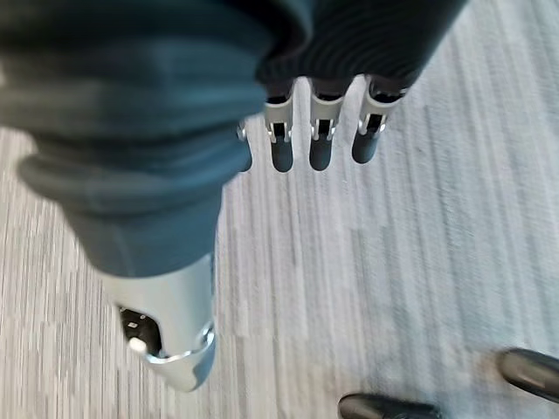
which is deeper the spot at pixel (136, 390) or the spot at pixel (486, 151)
the spot at pixel (136, 390)
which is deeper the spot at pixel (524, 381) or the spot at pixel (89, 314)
the spot at pixel (89, 314)
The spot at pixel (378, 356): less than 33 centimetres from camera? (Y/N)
N
